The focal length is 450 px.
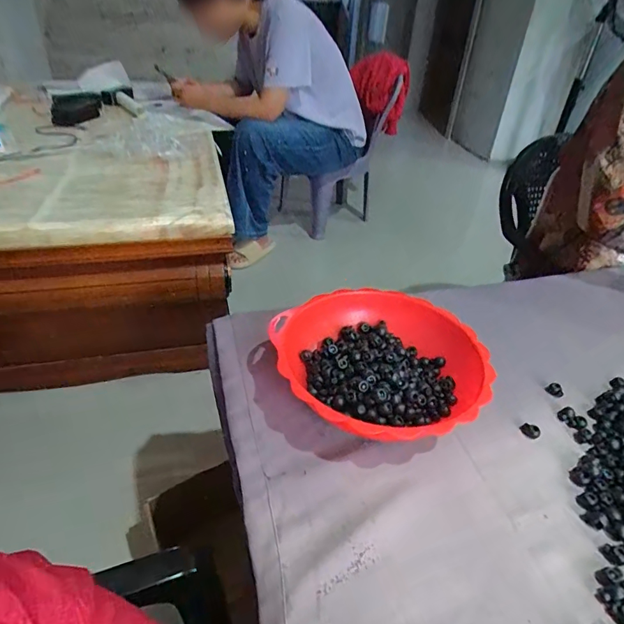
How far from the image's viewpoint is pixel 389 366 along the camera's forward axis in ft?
1.765

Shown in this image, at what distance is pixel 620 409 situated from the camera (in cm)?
55.3

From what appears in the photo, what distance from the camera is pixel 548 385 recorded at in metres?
0.593

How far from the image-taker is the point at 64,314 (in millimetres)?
1142

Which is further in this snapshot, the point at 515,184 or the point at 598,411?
the point at 515,184

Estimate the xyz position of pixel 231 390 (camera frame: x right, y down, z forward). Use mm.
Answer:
(-99, 97, 560)

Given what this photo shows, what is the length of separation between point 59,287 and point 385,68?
5.307 ft

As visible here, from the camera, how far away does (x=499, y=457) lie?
50.5 centimetres

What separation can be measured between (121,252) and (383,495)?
33.87 inches

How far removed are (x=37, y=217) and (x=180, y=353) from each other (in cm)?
50.1

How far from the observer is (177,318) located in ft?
4.062

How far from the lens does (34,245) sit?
101.3 centimetres

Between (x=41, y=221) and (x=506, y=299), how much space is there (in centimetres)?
100.4

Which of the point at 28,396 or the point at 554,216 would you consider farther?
the point at 28,396

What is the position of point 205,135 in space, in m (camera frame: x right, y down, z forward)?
(-0.390, -0.644, 1.652)

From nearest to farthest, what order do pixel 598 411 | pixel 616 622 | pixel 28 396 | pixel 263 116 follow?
1. pixel 616 622
2. pixel 598 411
3. pixel 28 396
4. pixel 263 116

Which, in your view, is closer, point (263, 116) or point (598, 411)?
point (598, 411)

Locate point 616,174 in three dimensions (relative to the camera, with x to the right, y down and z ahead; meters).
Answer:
(0.506, -0.229, 0.753)

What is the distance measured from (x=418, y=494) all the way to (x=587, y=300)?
0.524m

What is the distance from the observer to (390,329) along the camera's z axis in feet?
2.090

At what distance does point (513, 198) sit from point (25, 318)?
124.7 cm

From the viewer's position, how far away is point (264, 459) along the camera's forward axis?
0.476 meters

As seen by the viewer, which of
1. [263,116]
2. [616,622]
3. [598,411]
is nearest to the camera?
[616,622]
